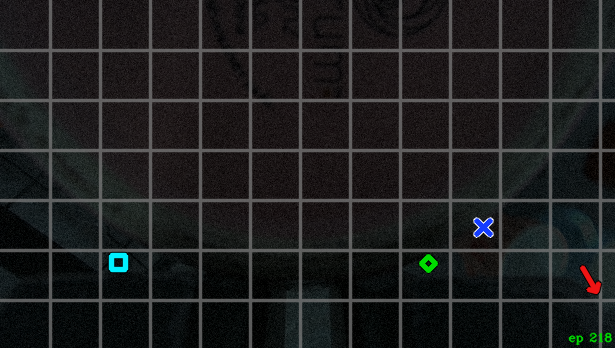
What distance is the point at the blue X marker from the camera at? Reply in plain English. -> From the viewpoint of this photo, the point at the blue X marker is 33.6 cm away.
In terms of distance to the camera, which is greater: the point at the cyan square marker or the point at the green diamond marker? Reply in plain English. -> For the point at the cyan square marker versus the point at the green diamond marker, the deeper object is the point at the green diamond marker.
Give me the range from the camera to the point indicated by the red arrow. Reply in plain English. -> Looking through the camera, the point indicated by the red arrow is about 32.1 cm away.
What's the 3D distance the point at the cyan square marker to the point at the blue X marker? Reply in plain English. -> The actual distance between the point at the cyan square marker and the point at the blue X marker is close to 37.9 cm.
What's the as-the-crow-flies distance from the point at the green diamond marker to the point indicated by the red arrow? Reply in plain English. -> Taking depth into account, the point at the green diamond marker and the point indicated by the red arrow are 16.5 cm apart.
